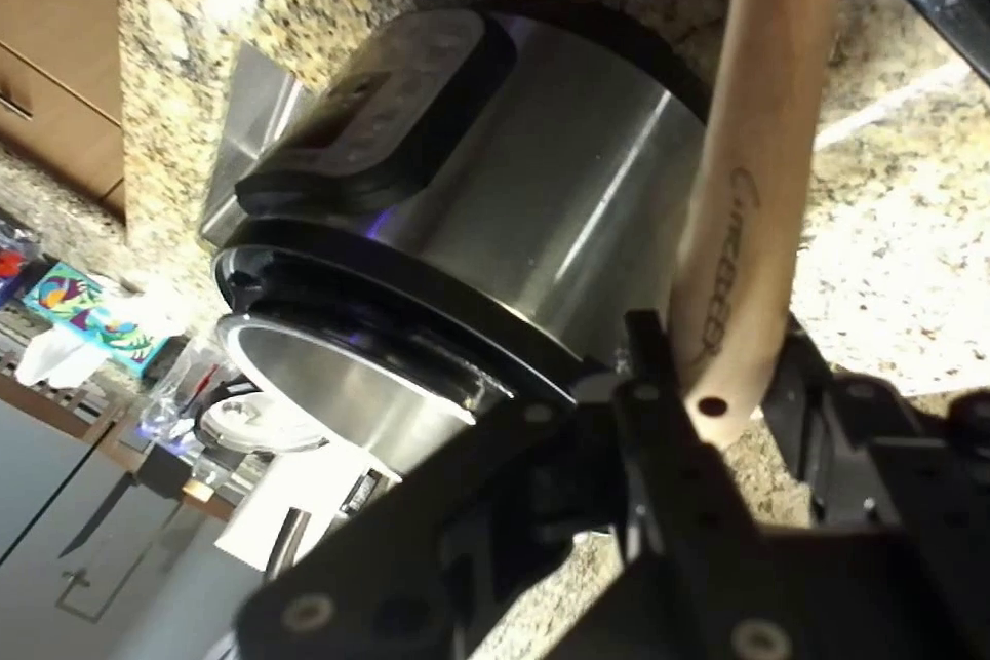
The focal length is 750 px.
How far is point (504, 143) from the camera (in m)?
0.31
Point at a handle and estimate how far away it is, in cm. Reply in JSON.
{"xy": [727, 307], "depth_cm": 14.5}
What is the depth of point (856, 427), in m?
0.12
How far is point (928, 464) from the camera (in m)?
0.10
